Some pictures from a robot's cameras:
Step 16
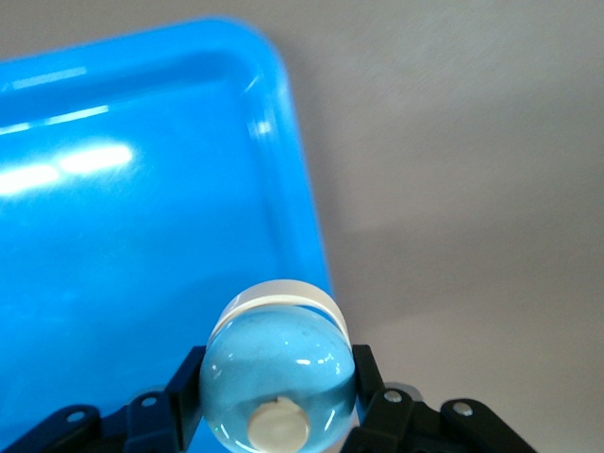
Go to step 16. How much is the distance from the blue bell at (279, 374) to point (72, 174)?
18.6 centimeters.

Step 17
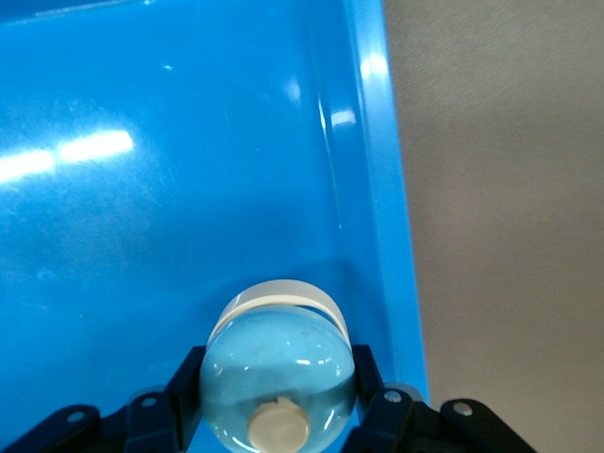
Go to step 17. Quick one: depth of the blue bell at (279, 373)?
11.7 centimeters.

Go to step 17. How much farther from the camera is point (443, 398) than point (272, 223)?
2.8 centimeters.

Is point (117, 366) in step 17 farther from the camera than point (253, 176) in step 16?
No.

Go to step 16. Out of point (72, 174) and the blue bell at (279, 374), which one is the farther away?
Point (72, 174).

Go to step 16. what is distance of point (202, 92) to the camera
21.2 centimeters.

